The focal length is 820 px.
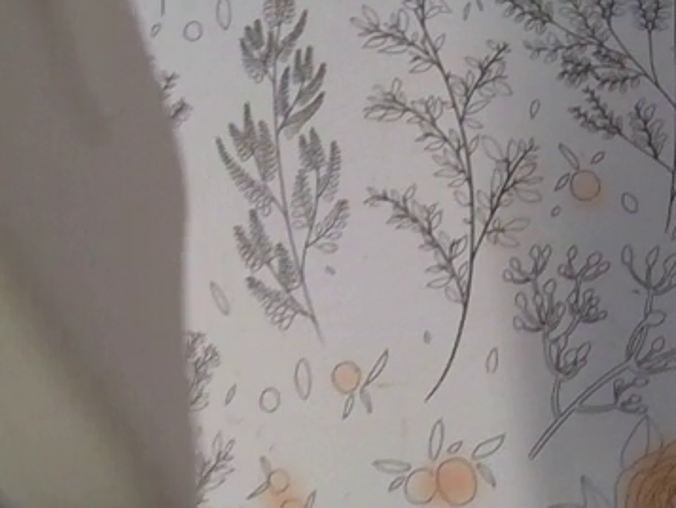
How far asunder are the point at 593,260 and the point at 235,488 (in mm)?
121

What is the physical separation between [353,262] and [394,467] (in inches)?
2.35

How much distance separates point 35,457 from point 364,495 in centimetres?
17.8

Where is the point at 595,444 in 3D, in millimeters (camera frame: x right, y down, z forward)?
(72, 53, 222)

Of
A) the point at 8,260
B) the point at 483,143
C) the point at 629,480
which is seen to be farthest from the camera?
the point at 483,143

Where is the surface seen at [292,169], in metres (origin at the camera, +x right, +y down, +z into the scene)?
(-0.013, -0.025, 0.246)

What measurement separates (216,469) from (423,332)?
0.230 feet

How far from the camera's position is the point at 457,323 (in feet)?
0.76

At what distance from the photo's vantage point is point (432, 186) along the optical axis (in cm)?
24.1

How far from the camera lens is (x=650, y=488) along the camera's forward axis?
8.61 inches

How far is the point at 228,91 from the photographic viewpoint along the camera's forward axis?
25.2 centimetres

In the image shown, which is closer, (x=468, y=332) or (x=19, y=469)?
(x=19, y=469)

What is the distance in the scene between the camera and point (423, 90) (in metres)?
0.25

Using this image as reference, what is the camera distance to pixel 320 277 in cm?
23.9

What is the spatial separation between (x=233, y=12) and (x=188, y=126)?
0.04m

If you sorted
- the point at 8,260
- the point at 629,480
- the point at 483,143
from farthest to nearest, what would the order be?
the point at 483,143
the point at 629,480
the point at 8,260

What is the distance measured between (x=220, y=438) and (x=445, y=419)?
64 millimetres

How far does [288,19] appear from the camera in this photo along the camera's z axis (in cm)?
25.5

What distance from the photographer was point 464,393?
228 mm

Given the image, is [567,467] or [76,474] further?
[567,467]

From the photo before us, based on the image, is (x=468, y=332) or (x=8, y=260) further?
(x=468, y=332)

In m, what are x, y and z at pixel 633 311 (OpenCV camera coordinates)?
(0.085, 0.017, 0.228)

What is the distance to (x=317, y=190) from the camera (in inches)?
9.60
